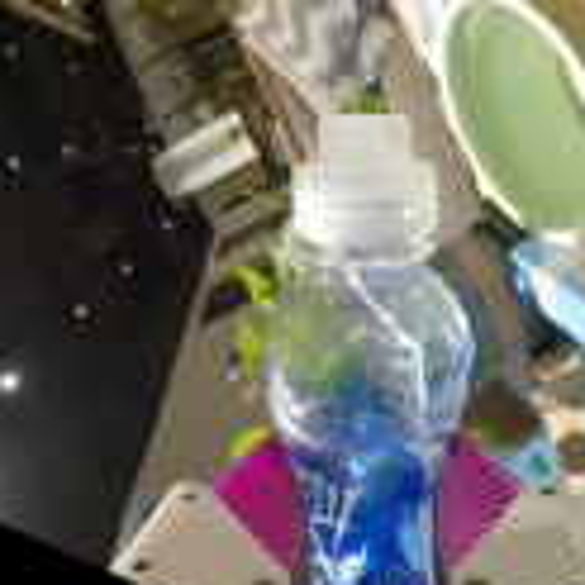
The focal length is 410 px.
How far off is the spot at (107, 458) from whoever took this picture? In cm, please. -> 239.3 centimeters
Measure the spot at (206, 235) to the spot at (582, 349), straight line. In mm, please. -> 6284 millimeters
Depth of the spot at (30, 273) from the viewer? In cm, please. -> 287.0 centimeters
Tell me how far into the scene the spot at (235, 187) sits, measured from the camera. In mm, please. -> 6291 millimeters
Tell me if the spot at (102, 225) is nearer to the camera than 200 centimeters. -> no
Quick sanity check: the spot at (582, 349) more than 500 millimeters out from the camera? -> no
